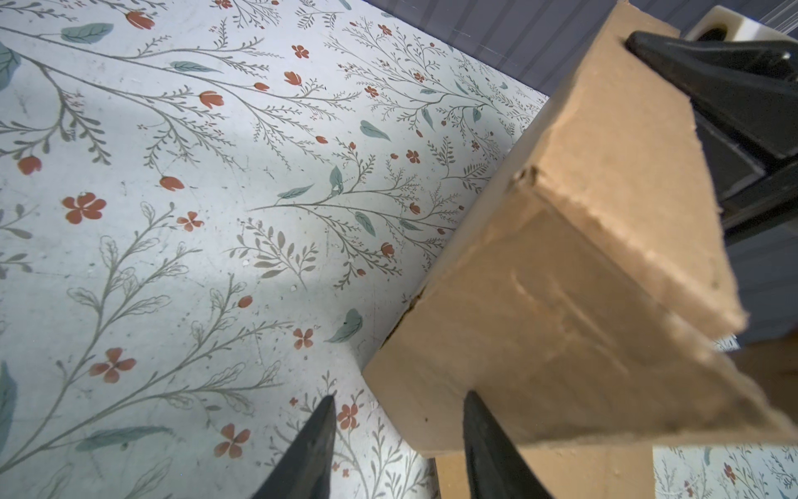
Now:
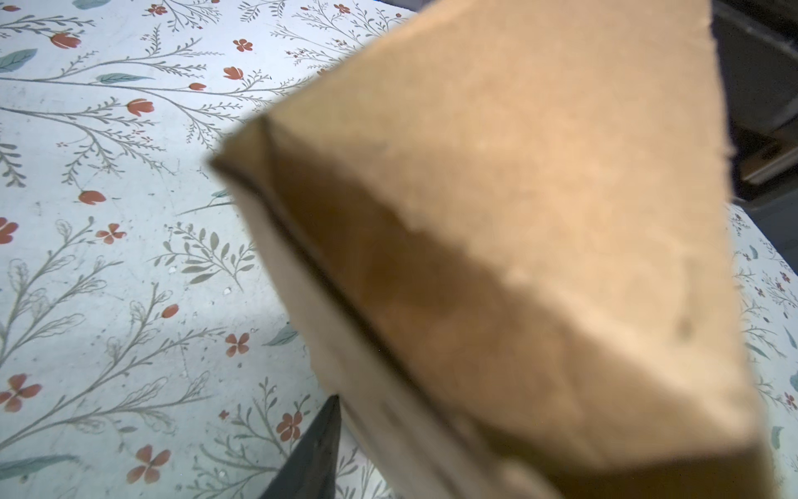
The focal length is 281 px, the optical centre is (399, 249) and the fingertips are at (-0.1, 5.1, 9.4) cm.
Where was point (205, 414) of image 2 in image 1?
[278, 400]
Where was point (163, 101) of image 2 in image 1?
[232, 96]
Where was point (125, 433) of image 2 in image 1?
[211, 411]
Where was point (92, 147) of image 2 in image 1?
[169, 134]
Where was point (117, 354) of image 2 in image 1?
[201, 337]
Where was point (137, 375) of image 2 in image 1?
[219, 358]
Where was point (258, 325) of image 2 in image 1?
[320, 323]
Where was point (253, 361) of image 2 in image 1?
[317, 355]
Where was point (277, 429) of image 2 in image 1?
[338, 418]
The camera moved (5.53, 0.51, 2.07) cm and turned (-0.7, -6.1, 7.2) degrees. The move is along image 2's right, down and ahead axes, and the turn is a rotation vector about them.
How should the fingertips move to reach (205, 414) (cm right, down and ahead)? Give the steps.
Same point in image 1: (278, 400)
Lens distortion: small
With the camera's turn undone = (278, 400) rotated by (0.7, 6.1, -7.2) degrees = (331, 402)
Shift in x = 331 - 205 = 126 px
Pixels from centre = 331 - 399 = -68 px
Depth = (focal length × move right - pixels from centre × move ahead) / shift = (281 × 5.53 - (-68) × 2.07) / 126 = (1553.93 - (-140.76)) / 126 = 1694.69 / 126 = 13.4 cm
Right of the camera ≈ -9.3 cm
Down from the camera ≈ 7.4 cm
Offset = (right, down, depth) - fingertips = (-9.3, 7.4, 13.4) - (-0.1, 5.1, 9.4) = (-9.2, 2.3, 4.0) cm
Between the fingers? no
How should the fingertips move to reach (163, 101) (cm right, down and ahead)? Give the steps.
Same point in image 1: (232, 96)
Lens distortion: small
With the camera's turn undone = (232, 96) rotated by (0.7, 6.1, -7.2) degrees = (253, 120)
Shift in x = 253 - 163 = 90 px
Pixels from centre = 253 - 399 = -146 px
Depth = (focal length × move right - pixels from centre × move ahead) / shift = (281 × 5.53 - (-146) × 2.07) / 90 = (1553.93 - (-302.22)) / 90 = 1856.15 / 90 = 20.6 cm
Right of the camera ≈ -17.4 cm
Down from the camera ≈ -10.2 cm
Offset = (right, down, depth) - fingertips = (-17.4, -10.2, 20.6) - (-0.1, 5.1, 9.4) = (-17.3, -15.3, 11.2) cm
Between the fingers? no
